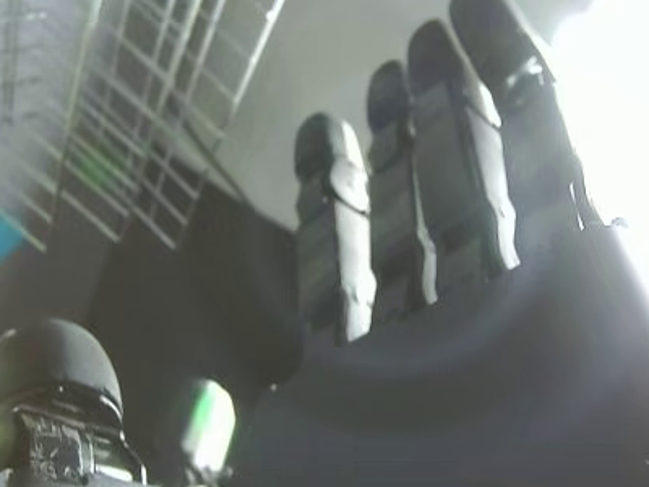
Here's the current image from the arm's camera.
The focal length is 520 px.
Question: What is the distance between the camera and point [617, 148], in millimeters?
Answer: Approximately 417 millimeters.

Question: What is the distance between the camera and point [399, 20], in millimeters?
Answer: Approximately 418 millimeters.

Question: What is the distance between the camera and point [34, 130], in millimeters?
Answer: Approximately 433 millimeters.

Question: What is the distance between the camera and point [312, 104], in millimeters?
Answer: Approximately 489 millimeters.

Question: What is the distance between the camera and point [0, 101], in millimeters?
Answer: Approximately 388 millimeters.

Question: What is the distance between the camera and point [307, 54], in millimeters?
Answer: Approximately 466 millimeters.

